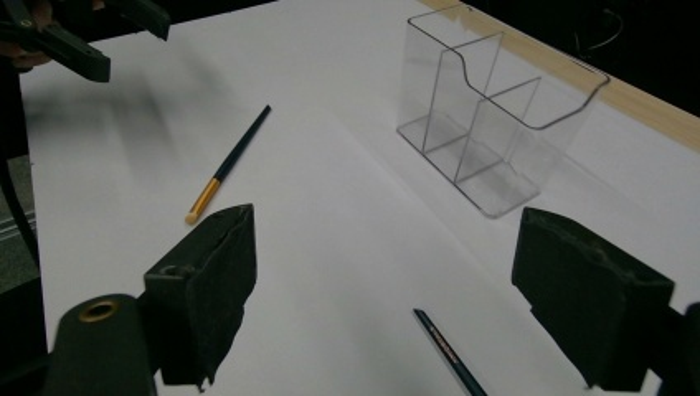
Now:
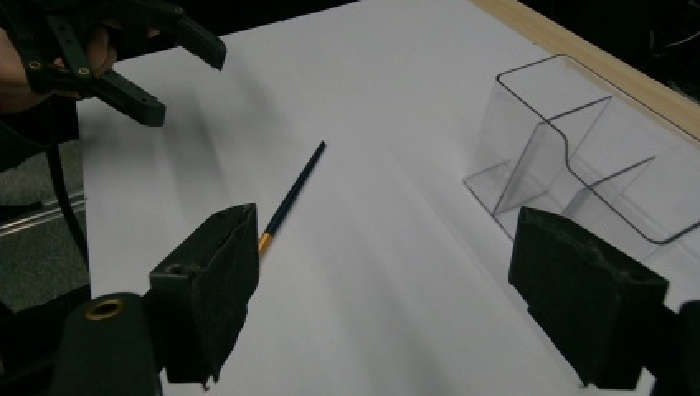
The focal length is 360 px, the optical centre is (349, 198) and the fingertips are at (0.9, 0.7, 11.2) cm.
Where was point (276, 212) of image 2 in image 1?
[224, 161]
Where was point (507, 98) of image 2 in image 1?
[417, 34]
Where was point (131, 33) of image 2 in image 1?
[75, 4]
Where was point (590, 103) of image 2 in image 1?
[485, 36]
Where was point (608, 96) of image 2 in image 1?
[499, 32]
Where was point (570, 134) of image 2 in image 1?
[469, 57]
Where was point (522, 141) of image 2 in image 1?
[433, 72]
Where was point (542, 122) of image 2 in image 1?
[446, 50]
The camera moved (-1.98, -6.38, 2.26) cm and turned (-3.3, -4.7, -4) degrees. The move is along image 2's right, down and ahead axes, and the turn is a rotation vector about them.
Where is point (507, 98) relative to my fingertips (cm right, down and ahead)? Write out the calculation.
In image 1: (417, 34)
Lens distortion: small
Corrected for the turn = (417, 34) rotated by (3.3, 4.7, 4) degrees = (463, 11)
Shift in y = 11 - 98 = -87 px
Pixels from centre = 11 - 198 = -187 px
Depth = (focal length * move down - pixels from centre * move ahead) / shift = (360 * (-6.38) - (-187) * 2.26) / (-87) = (-2296.8 - (-422.62)) / (-87) = -1874.18 / (-87) = 21.5 cm
Right of the camera = (x - centre x) * depth / focal length = (507 - 349) * 21.5 / 360 = 9.4 cm
Down from the camera = (y - centre y) * depth / focal length = (98 - 198) * 21.5 / 360 = -6.0 cm
Offset = (right, down, depth) - fingertips = (9.4, -6.0, 21.5) - (0.9, 0.7, 11.2) = (8.5, -6.7, 10.3) cm
Is that point where the fingertips would close? no
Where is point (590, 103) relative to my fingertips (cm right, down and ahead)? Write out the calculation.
In image 1: (485, 36)
Lens distortion: small
Corrected for the turn = (485, 36) rotated by (3.3, 4.7, 4) degrees = (537, 15)
Shift in y = 15 - 103 = -88 px
Pixels from centre = 15 - 198 = -183 px
Depth = (focal length * move down - pixels from centre * move ahead) / shift = (360 * (-6.38) - (-183) * 2.26) / (-88) = (-2296.8 - (-413.58)) / (-88) = -1883.22 / (-88) = 21.4 cm
Right of the camera = (x - centre x) * depth / focal length = (590 - 349) * 21.4 / 360 = 14.3 cm
Down from the camera = (y - centre y) * depth / focal length = (103 - 198) * 21.4 / 360 = -5.6 cm
Offset = (right, down, depth) - fingertips = (14.3, -5.6, 21.4) - (0.9, 0.7, 11.2) = (13.4, -6.3, 10.2) cm
Is that point where the fingertips would close? no
